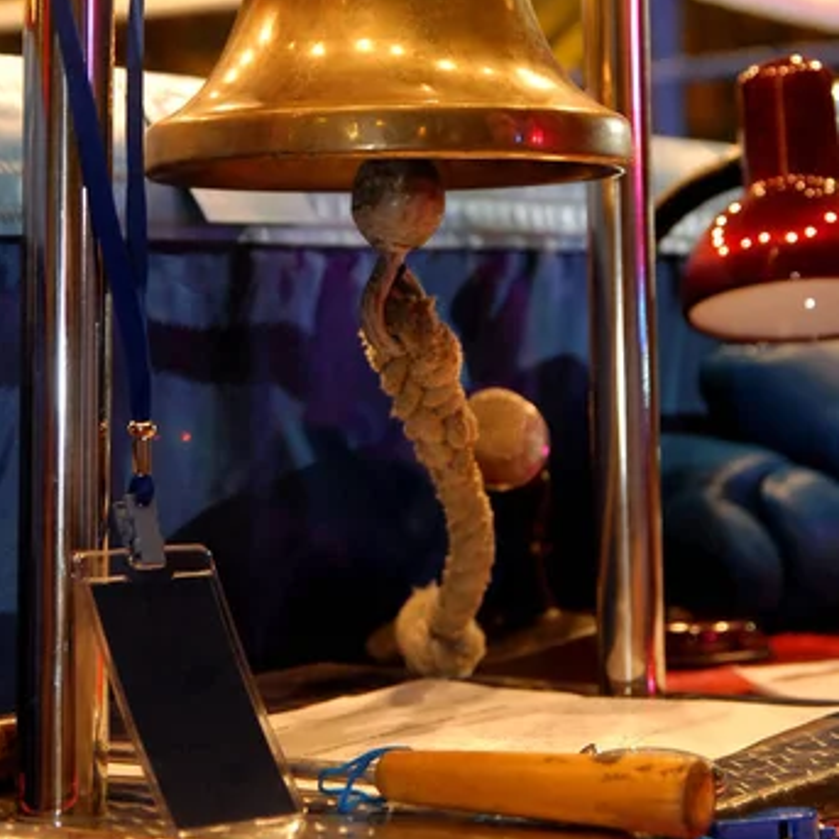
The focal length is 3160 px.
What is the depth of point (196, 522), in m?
1.645
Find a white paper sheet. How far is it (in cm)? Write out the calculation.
Pixel: (527, 720)
Edges: (272, 720), (825, 715)
Span in the image = √((825 - 272)² + (720 - 715)²) = 553 px
Real span ≈ 25.4 cm
Depth = focal length · real span / span in the image = 3160 · 25.4 / 553 = 145.1 cm
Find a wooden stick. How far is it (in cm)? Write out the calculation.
Pixel: (561, 788)
Edges: (375, 776), (715, 798)
Span in the image = √((715 - 375)² + (798 - 776)²) = 341 px
Real span ≈ 13.0 cm
Depth = focal length · real span / span in the image = 3160 · 13.0 / 341 = 120.5 cm
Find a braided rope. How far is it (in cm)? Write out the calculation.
Pixel: (441, 453)
Edges: (397, 253), (465, 673)
Span in the image = √((465 - 397)² + (673 - 253)²) = 425 px
Real span ≈ 19.9 cm
Depth = focal length · real span / span in the image = 3160 · 19.9 / 425 = 148.0 cm
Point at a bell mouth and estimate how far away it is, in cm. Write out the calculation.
Pixel: (387, 138)
Edges: (147, 152), (627, 143)
Span in the image = √((627 - 147)² + (152 - 143)²) = 480 px
Real span ≈ 19.1 cm
Depth = focal length · real span / span in the image = 3160 · 19.1 / 480 = 125.7 cm
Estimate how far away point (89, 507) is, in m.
1.270
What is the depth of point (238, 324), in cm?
168.0
